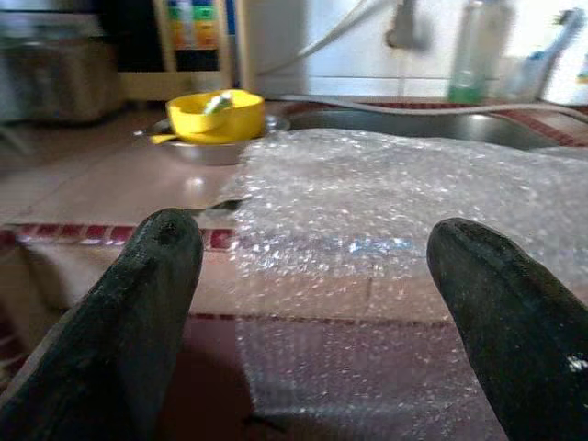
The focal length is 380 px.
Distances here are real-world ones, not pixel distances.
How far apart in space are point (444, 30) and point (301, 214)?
0.622 meters

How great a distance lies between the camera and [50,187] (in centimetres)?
36.1

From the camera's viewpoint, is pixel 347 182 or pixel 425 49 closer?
pixel 347 182

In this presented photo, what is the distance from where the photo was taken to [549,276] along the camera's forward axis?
0.234 feet

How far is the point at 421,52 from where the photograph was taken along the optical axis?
0.726m

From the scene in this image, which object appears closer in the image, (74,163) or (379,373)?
(379,373)

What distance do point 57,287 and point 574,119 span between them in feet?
2.476

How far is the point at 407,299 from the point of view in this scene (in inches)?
10.64

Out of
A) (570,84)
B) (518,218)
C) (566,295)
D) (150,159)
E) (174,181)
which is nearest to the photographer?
(566,295)

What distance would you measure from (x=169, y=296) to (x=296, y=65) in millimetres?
740

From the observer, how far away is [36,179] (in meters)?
0.380

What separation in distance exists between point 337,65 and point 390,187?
0.521 meters

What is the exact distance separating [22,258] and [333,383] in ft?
0.927

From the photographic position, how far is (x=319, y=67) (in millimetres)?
743

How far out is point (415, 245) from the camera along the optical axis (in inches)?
10.16

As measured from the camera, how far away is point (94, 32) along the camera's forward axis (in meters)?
0.523

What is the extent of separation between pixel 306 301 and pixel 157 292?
0.213 metres

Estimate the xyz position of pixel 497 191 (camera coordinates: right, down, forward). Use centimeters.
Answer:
(16.0, -2.3, 29.5)

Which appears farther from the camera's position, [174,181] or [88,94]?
[88,94]

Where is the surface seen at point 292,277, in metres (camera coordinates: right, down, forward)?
(-0.003, 0.041, 0.265)

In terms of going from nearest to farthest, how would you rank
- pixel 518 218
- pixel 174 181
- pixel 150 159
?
pixel 518 218 < pixel 174 181 < pixel 150 159

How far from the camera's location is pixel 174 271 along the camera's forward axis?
0.261ft

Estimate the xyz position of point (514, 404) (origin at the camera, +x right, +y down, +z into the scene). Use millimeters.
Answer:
(40, 34, 68)
